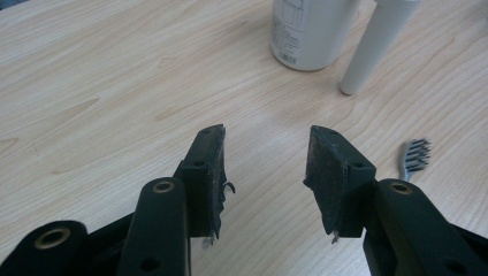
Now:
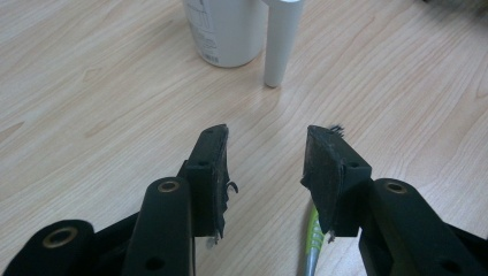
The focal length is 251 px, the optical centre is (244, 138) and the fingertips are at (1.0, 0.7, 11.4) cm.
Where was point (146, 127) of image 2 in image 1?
[217, 117]
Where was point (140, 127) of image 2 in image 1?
[212, 116]
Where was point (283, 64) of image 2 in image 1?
[365, 73]
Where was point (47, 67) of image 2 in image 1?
[126, 51]
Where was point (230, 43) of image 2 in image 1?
[315, 44]
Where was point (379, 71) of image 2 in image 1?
[461, 92]
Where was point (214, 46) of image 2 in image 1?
[298, 46]
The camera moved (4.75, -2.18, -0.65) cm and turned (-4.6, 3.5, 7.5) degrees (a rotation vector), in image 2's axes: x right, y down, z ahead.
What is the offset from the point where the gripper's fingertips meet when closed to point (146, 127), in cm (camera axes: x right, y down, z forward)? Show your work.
Same point in image 1: (217, 117)
Lens distortion: small
Corrected for the turn = (217, 117) rotated by (4.6, -3.5, -7.5) degrees = (197, 101)
Disparity in x = 197 − 146 = 51 px
Pixels from centre = 197 − 244 = -47 px
Depth = (focal length × move right − pixels from centre × move ahead) ÷ disparity = (251 × 4.75 − (-47) × (-0.65)) ÷ 51 = (1192.25 − 30.55) ÷ 51 = 1161.7 ÷ 51 = 22.8 cm
Right of the camera = (x − centre x) × depth ÷ focal length = (146 − 244) × 22.8 ÷ 251 = -8.9 cm
Down from the camera = (y − centre y) × depth ÷ focal length = (127 − 138) × 22.8 ÷ 251 = -1.0 cm
Offset = (right, down, depth) − fingertips = (-8.9, -1.0, 22.8) − (1.0, 0.7, 11.4) = (-9.9, -1.7, 11.4) cm
Between the fingers? no
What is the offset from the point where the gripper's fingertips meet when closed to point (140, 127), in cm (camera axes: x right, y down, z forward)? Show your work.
Same point in image 1: (212, 116)
Lens distortion: small
Corrected for the turn = (212, 116) rotated by (4.6, -3.5, -7.5) degrees = (192, 101)
Disparity in x = 192 − 140 = 52 px
Pixels from centre = 192 − 244 = -52 px
Depth = (focal length × move right − pixels from centre × move ahead) ÷ disparity = (251 × 4.75 − (-52) × (-0.65)) ÷ 52 = (1192.25 − 33.8) ÷ 52 = 1158.45 ÷ 52 = 22.3 cm
Right of the camera = (x − centre x) × depth ÷ focal length = (140 − 244) × 22.3 ÷ 251 = -9.2 cm
Down from the camera = (y − centre y) × depth ÷ focal length = (127 − 138) × 22.3 ÷ 251 = -1.0 cm
Offset = (right, down, depth) − fingertips = (-9.2, -1.0, 22.3) − (1.0, 0.7, 11.4) = (-10.2, -1.7, 10.9) cm
Between the fingers? no
